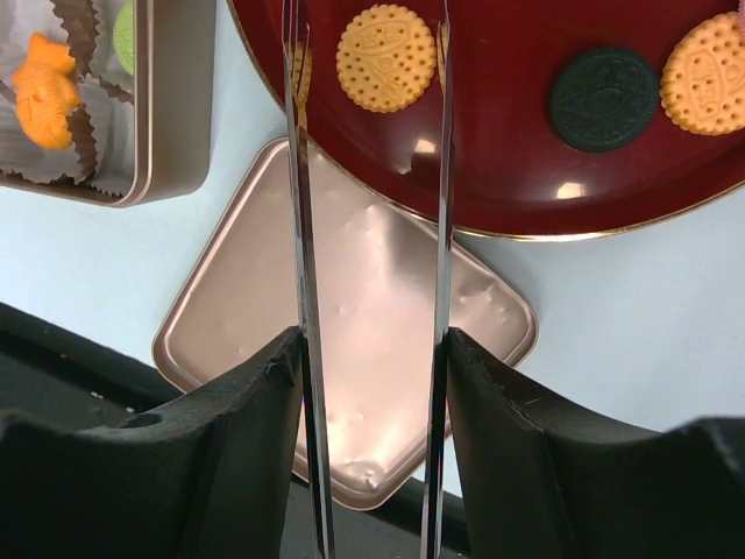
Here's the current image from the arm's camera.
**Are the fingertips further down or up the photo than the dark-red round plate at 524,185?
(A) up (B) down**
B

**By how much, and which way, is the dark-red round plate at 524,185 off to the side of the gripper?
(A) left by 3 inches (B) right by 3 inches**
B

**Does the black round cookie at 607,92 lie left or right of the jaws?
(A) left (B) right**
B

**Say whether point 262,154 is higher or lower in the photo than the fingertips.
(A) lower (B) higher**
B

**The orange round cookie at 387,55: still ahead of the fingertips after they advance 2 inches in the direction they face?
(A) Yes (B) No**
A

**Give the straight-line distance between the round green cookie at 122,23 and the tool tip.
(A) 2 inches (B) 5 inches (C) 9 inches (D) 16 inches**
C

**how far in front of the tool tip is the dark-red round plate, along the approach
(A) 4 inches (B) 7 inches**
A

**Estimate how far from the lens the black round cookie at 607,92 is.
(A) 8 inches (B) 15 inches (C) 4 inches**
A

